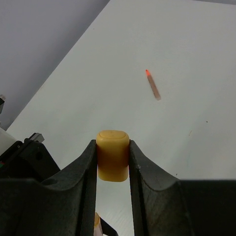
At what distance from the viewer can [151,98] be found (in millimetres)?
508

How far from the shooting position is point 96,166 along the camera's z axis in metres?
0.12

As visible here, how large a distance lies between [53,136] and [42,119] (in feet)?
0.28

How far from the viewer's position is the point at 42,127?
1.965ft

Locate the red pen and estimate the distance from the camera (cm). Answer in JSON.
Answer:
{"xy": [153, 84], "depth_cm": 51.9}

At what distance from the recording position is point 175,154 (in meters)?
0.43

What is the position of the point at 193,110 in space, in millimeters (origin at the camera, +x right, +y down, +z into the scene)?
(179, -18, 456)

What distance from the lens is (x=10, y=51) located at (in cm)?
61.0

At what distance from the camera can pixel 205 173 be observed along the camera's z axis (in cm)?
39.1

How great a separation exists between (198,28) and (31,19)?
52.0 cm

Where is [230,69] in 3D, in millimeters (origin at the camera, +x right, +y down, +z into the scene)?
(274, -119, 467)

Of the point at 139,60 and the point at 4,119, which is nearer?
the point at 139,60

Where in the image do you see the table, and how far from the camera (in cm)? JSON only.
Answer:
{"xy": [215, 123], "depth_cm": 42.6}

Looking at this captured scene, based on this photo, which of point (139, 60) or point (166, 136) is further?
point (139, 60)

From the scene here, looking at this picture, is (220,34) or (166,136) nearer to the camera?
(166,136)

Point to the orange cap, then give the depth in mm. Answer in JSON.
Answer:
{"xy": [112, 155], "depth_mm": 133}

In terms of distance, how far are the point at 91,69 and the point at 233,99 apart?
41.7 cm

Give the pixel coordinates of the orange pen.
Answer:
(96,224)

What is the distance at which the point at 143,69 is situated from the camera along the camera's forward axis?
1.825 ft

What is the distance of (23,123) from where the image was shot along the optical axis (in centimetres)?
63.4

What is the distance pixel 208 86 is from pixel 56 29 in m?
0.56
